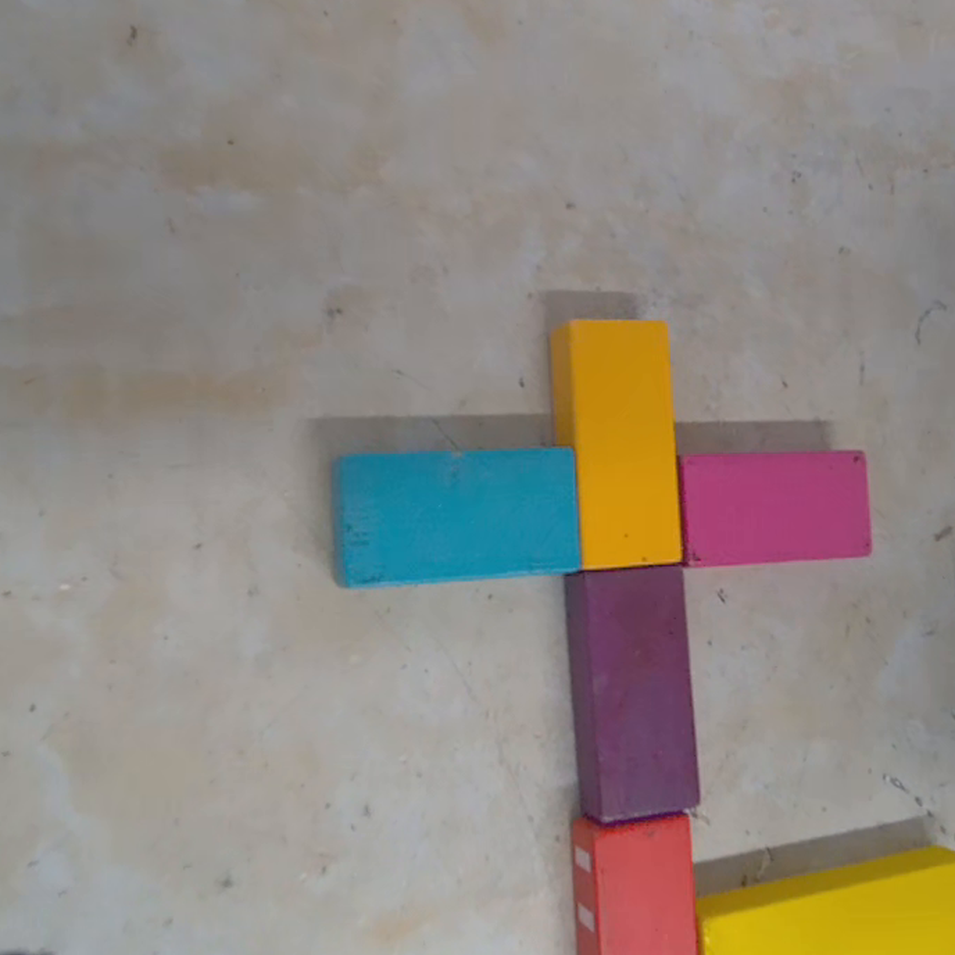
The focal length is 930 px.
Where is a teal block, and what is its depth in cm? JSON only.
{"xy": [428, 514], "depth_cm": 22.1}
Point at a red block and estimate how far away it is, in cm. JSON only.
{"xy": [632, 861], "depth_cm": 23.1}
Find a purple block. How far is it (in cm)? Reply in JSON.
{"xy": [622, 605], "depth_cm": 23.7}
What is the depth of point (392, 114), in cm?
24.1
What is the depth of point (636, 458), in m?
0.24
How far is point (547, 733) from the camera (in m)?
0.24
